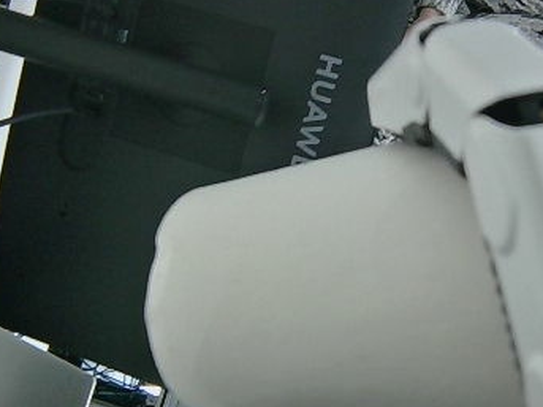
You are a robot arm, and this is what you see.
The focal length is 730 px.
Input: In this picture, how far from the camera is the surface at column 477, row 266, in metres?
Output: Estimated at 0.104 m.
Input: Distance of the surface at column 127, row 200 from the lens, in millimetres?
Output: It's about 653 mm away.
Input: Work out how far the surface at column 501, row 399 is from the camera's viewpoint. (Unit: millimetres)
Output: It's 103 mm away.
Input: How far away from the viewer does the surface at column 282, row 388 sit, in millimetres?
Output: About 121 mm from the camera.
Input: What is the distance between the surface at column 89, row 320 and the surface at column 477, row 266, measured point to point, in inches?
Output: Approximately 24.0 in.
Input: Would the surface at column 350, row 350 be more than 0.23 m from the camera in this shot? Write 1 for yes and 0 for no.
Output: 0
